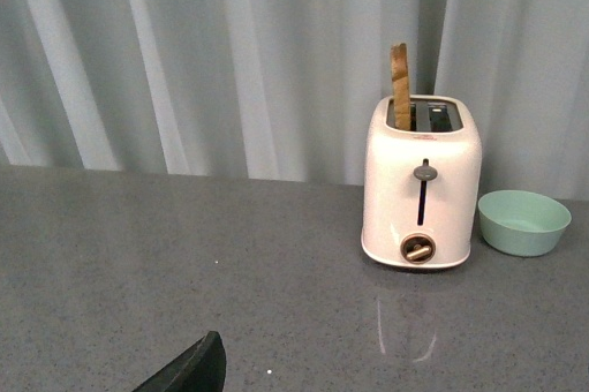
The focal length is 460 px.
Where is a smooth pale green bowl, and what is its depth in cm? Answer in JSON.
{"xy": [520, 213], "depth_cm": 66.7}
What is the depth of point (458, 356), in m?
0.44
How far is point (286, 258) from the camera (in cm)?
58.6
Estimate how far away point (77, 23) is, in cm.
68.3
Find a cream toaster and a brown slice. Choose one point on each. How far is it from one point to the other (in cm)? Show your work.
Cream toaster: at (423, 170), depth ≈ 46.6 cm
Brown slice: at (400, 72), depth ≈ 51.9 cm
Offset across the image ≈ 12.2 cm
Depth offset = 51.9 - 46.6 = 5.3 cm
Distance = sqrt(offset across the image^2 + depth offset^2) = sqrt(12.2^2 + 5.3^2) = 13.3 cm
